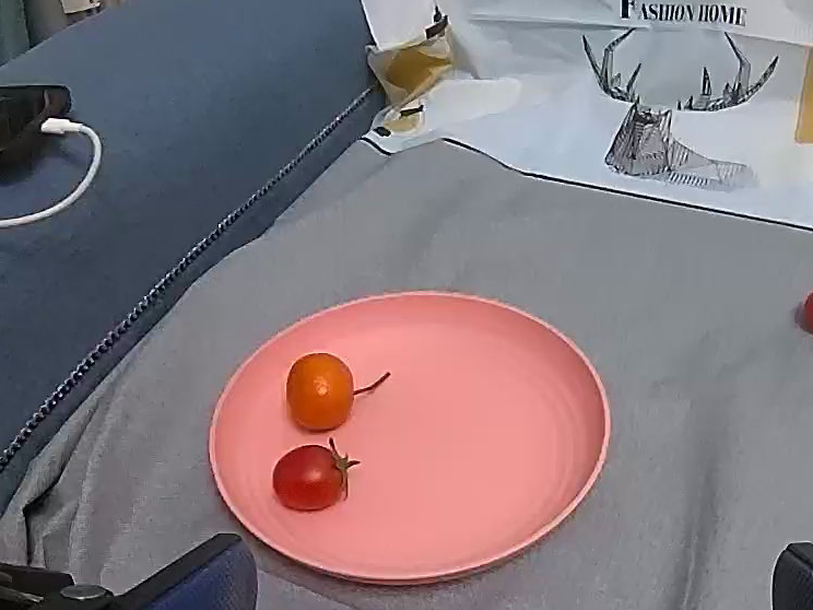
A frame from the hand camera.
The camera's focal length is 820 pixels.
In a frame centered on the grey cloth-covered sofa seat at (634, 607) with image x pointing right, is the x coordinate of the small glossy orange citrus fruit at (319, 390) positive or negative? Negative
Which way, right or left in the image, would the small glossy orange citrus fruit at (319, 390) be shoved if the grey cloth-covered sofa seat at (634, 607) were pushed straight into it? Left
